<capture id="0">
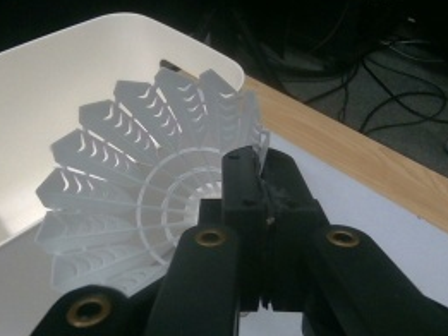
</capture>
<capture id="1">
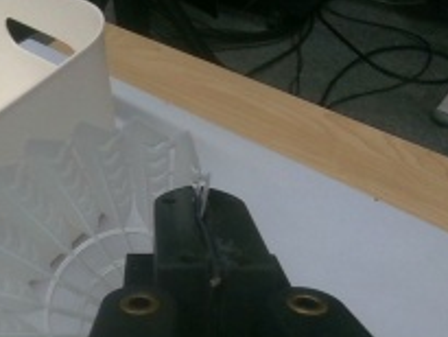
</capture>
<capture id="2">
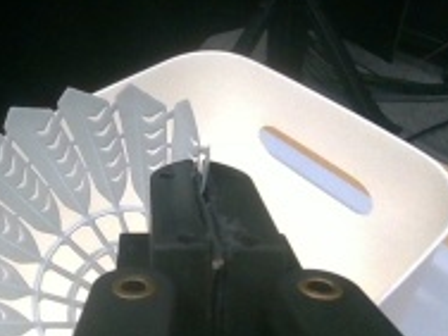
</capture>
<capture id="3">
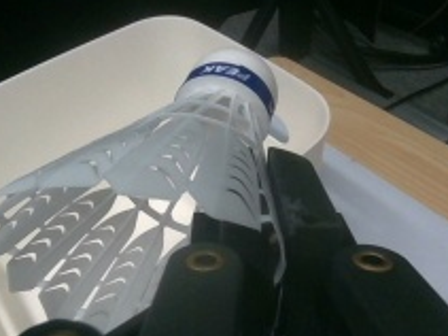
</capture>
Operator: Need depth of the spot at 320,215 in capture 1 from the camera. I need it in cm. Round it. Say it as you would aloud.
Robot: Thirty-seven centimetres.
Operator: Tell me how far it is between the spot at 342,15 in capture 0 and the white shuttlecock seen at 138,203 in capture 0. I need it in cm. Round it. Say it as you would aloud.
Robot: One hundred fifty centimetres.
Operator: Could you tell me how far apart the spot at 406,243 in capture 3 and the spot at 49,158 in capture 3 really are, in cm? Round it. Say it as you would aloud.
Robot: Twenty-nine centimetres.
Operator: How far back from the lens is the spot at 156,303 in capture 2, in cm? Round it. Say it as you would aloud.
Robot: Seven centimetres.
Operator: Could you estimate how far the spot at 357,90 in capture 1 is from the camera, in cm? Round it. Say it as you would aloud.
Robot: One hundred fifty-two centimetres.
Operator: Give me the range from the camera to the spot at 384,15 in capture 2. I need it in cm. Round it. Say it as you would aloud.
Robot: One hundred forty-eight centimetres.
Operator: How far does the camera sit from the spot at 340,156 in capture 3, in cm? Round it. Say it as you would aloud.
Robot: Forty-four centimetres.
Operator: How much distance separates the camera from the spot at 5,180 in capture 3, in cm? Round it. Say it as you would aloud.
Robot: Thirty-four centimetres.
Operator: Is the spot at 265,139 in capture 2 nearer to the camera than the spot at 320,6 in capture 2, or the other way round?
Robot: The spot at 265,139 in capture 2.
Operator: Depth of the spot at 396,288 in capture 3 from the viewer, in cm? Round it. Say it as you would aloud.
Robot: Seven centimetres.
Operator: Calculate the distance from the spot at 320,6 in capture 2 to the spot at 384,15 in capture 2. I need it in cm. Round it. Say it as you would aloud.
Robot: Seventeen centimetres.
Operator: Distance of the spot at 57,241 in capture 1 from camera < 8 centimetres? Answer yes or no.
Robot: No.
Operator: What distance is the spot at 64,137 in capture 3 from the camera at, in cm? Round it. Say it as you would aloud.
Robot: Thirty-six centimetres.
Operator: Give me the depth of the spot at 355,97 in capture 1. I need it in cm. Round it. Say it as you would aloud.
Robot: One hundred fifty-one centimetres.
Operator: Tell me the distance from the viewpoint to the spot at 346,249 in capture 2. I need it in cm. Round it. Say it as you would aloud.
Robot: Thirty-two centimetres.
